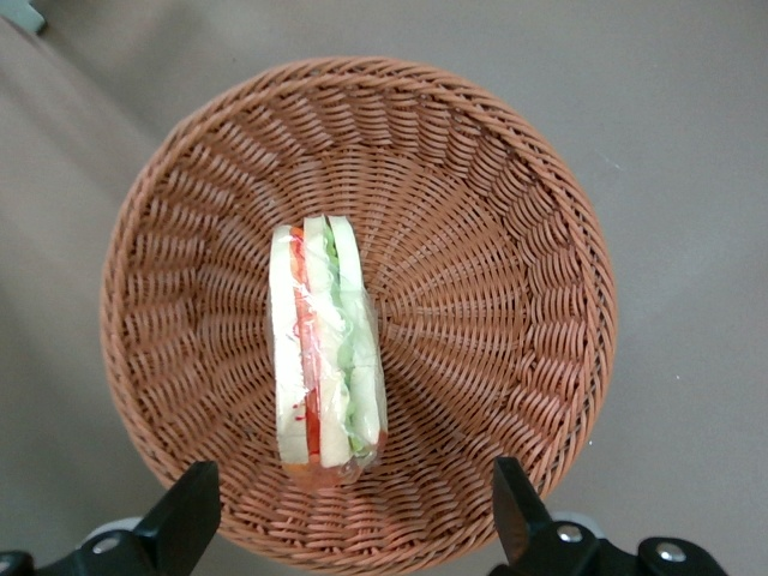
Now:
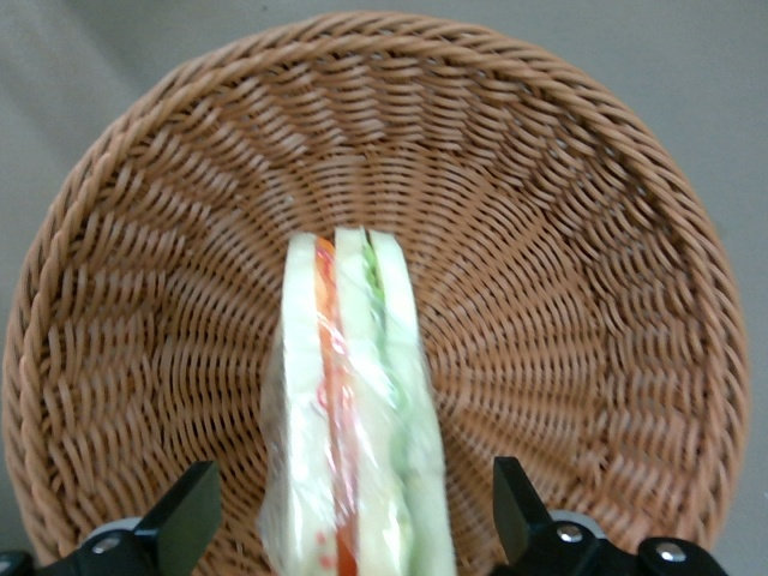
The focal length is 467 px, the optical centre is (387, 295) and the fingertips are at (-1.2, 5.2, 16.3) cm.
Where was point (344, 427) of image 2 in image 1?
[308, 345]
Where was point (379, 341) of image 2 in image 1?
[334, 291]
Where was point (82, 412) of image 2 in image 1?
[155, 369]
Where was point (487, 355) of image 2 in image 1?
[431, 295]
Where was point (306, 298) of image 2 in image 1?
[284, 270]
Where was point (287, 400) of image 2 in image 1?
[274, 334]
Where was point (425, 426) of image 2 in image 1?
[362, 340]
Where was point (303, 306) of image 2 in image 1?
[282, 276]
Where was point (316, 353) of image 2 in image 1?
[292, 304]
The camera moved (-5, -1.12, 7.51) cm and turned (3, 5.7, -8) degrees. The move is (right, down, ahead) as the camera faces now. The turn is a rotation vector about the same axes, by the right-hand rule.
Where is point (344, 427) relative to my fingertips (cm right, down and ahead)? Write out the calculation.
In image 1: (308, 345)
Lens distortion: small
Without the rotation = (308, 345) rotated by (-3, -5.7, 8) degrees = (251, 356)
Shift in x = 251 - 344 = -93 px
Pixels from centre = 251 - 387 = -136 px
Depth = (focal length * move right - pixels from centre * move ahead) / shift = (467 * (-5) - (-136) * 7.51) / (-93) = (-2335 - (-1021.36)) / (-93) = -1313.64 / (-93) = 14.1 cm
Right of the camera = (x - centre x) * depth / focal length = (344 - 387) * 14.1 / 467 = -1.3 cm
Down from the camera = (y - centre y) * depth / focal length = (427 - 295) * 14.1 / 467 = 4.0 cm
From the fingertips = (right, down, depth) - fingertips = (-1.3, 4.0, 14.1) - (-1.2, 5.2, 16.3) = (-0.1, -1.2, -2.2) cm
Between the fingers? maybe
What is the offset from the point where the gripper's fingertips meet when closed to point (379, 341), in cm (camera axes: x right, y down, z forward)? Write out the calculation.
In image 1: (334, 291)
Lens distortion: small
Without the rotation = (334, 291) rotated by (-3, -5.7, 8) degrees = (286, 305)
Shift in x = 286 - 379 = -93 px
Pixels from centre = 286 - 387 = -101 px
Depth = (focal length * move right - pixels from centre * move ahead) / shift = (467 * (-5) - (-101) * 7.51) / (-93) = (-2335 - (-758.51)) / (-93) = -1576.49 / (-93) = 17.0 cm
Right of the camera = (x - centre x) * depth / focal length = (379 - 387) * 17.0 / 467 = -0.3 cm
Down from the camera = (y - centre y) * depth / focal length = (341 - 295) * 17.0 / 467 = 1.7 cm
From the fingertips = (right, down, depth) - fingertips = (-0.3, 1.7, 17.0) - (-1.2, 5.2, 16.3) = (0.9, -3.5, 0.7) cm
Between the fingers? no
